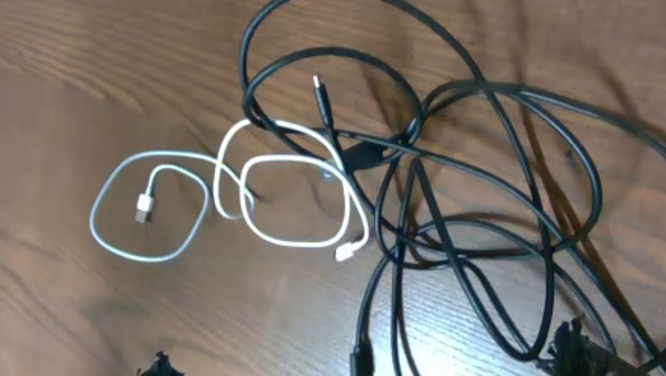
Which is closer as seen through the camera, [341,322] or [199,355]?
[341,322]

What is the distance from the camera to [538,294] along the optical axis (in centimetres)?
29.7

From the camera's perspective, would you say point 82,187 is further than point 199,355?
Yes

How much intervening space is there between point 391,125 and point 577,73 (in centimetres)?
12.3

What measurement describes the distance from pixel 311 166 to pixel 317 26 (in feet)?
0.351

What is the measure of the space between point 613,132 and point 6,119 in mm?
645

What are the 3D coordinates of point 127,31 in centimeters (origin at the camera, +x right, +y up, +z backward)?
(-20.1, 15.3, -49.7)

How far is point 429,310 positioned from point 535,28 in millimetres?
194

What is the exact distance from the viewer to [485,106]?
31.8cm

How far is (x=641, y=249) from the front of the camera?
0.886 feet

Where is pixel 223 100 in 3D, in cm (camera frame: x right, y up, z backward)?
(-9.4, 7.4, -43.2)

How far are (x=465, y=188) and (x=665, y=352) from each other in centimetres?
14.7

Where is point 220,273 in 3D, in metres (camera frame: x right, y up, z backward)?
(-0.098, -0.075, -0.429)

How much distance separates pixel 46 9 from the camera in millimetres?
570

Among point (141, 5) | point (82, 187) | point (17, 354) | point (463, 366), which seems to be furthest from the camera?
point (17, 354)

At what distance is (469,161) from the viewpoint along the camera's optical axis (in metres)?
0.322

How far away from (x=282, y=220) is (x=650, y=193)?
0.835 feet

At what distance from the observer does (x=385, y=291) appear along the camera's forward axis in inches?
13.77

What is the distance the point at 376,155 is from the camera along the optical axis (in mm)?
324

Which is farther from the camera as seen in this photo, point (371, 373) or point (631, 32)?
point (371, 373)

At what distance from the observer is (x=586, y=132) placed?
11.31 inches

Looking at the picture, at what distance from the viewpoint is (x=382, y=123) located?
35.5 centimetres

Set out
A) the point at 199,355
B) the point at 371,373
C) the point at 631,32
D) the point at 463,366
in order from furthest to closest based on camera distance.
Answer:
the point at 199,355
the point at 371,373
the point at 463,366
the point at 631,32
